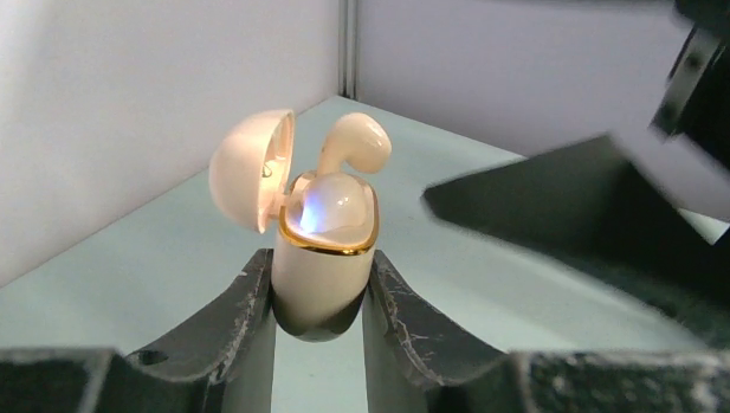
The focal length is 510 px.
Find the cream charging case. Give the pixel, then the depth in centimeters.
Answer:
(323, 269), 10.6 centimeters

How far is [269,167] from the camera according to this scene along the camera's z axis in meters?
0.112

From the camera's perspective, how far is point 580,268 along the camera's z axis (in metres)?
0.162

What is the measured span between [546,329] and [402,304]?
498 mm

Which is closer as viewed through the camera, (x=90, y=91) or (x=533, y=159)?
(x=533, y=159)

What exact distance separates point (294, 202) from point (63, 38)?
0.557 m

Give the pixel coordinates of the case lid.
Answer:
(250, 168)

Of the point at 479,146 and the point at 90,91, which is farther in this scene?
the point at 479,146

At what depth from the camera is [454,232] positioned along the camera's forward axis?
674 millimetres

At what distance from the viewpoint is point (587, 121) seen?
0.805m

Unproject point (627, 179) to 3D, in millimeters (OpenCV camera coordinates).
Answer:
(91, -10, 182)

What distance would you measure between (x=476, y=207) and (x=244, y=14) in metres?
0.664

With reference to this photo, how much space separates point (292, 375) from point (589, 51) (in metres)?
0.613

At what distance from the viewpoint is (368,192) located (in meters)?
0.119

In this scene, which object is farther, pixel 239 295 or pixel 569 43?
pixel 569 43

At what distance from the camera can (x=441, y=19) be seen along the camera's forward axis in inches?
33.60

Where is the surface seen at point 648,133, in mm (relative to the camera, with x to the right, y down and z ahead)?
(412, -107, 766)

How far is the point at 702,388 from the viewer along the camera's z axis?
0.111 ft

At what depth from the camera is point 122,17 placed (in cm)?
58.0
